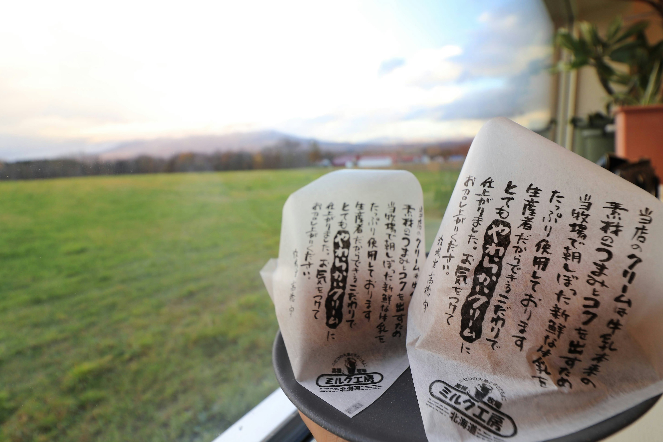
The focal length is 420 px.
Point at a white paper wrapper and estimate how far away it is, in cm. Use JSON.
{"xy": [348, 282], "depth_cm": 24.4}
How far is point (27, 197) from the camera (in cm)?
26.1
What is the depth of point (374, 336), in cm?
25.0
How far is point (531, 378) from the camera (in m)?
0.20
